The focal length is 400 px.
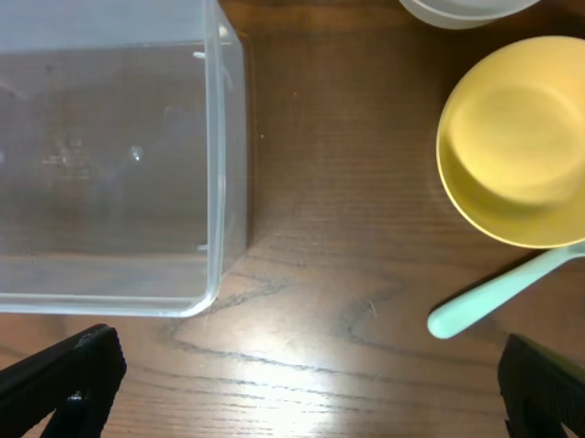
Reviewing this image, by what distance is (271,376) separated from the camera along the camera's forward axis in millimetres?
303

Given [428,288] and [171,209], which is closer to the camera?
[428,288]

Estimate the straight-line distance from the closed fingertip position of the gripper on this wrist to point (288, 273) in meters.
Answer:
0.20

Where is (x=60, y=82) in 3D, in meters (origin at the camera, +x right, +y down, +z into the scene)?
(-0.180, -0.106, 0.310)

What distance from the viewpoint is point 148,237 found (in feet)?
1.01

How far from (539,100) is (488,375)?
19.4cm

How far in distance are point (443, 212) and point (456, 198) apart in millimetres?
32

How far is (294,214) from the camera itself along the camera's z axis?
290mm

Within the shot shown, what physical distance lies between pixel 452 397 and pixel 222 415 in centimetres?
17.5

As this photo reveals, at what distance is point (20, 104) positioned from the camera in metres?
0.32

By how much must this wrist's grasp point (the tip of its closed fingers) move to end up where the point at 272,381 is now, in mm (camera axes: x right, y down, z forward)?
(-18, 90, 208)

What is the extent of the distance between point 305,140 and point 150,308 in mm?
156

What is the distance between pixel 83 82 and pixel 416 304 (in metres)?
0.30

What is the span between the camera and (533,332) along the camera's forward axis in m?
0.27

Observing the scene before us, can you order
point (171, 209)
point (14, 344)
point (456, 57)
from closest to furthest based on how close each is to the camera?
point (456, 57), point (171, 209), point (14, 344)

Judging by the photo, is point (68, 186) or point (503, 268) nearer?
point (503, 268)

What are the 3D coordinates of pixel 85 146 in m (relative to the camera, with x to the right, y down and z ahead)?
(-0.160, -0.056, 0.311)

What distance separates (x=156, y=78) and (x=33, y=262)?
0.18 meters

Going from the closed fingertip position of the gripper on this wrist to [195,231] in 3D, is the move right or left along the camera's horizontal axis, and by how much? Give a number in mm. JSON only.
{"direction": "left", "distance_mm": 76}

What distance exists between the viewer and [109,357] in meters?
0.09

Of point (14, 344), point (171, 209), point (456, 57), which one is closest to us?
point (456, 57)

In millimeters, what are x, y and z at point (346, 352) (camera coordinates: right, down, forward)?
(41, 99, 292)

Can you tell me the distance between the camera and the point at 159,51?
0.969ft

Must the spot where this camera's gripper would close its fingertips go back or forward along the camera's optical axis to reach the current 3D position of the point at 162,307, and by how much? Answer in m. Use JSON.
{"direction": "forward", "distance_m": 0.098}

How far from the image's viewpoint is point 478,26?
10.08 inches

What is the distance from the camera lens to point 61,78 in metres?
0.31
